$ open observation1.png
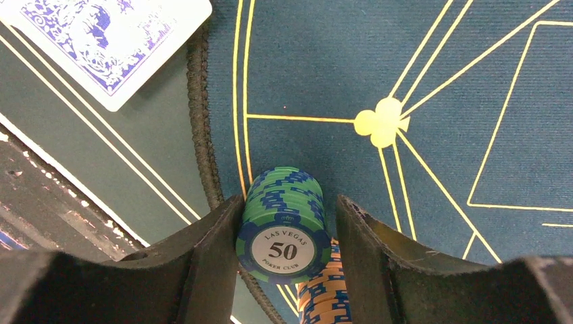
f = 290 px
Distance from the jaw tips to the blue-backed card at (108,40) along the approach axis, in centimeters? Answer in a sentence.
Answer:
Moving straight along its axis, the tool tip reaches the level of the blue-backed card at (108,40) after 2.9 cm.
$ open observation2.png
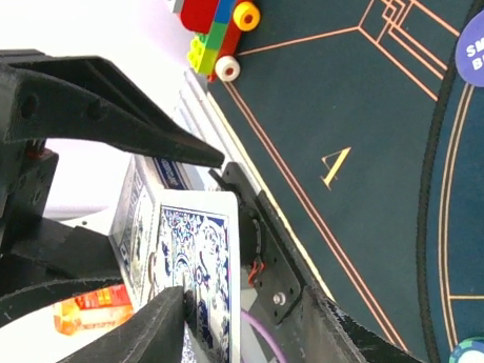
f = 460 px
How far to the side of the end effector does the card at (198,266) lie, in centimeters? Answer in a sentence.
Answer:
To line the gripper up with the card at (198,266), it needs to move 1.3 cm to the left.
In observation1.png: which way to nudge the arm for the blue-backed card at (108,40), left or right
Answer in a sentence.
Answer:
Relative to the end effector, the blue-backed card at (108,40) falls on the left.
